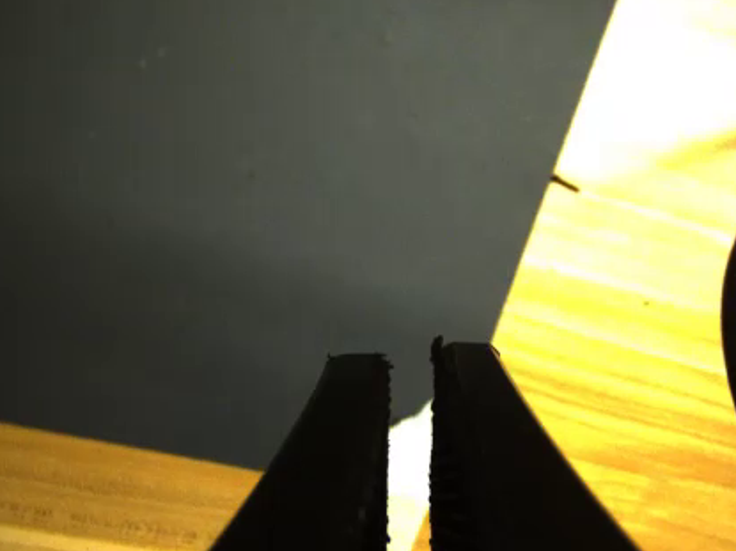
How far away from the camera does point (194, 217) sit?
0.34m

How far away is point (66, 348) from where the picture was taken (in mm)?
333

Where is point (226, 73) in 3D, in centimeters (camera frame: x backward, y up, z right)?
(-33.1, 6.2, -4.3)

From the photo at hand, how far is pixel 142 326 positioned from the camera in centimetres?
33.8

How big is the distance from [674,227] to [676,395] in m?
0.06

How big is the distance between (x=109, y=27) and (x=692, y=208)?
0.20m

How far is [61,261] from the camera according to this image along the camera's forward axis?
13.10 inches

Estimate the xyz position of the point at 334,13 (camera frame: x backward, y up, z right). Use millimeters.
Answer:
(-331, 81, -10)

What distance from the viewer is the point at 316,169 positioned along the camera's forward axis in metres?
0.34

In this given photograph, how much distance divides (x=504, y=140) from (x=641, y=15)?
0.06m

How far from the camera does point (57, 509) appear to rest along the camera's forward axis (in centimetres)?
34.1

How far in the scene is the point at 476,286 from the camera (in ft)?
1.17

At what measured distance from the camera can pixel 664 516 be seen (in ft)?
1.26

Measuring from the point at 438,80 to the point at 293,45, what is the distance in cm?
4.7

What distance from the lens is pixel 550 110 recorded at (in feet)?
1.14

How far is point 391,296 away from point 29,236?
0.11 m

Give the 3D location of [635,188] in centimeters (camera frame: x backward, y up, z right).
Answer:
(-35.4, 2.9, 8.9)
